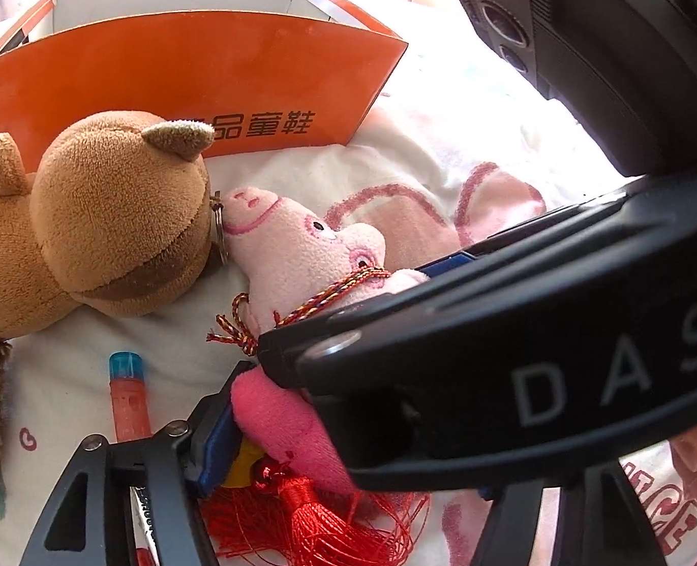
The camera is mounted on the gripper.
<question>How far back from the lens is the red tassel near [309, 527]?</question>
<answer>The z-distance from the camera to the red tassel near [309, 527] is 69 mm.</answer>
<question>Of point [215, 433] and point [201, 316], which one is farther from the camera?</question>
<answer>Checking point [201, 316] against point [215, 433], the farther from the camera turns out to be point [201, 316].</answer>
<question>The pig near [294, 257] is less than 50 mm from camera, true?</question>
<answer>No</answer>
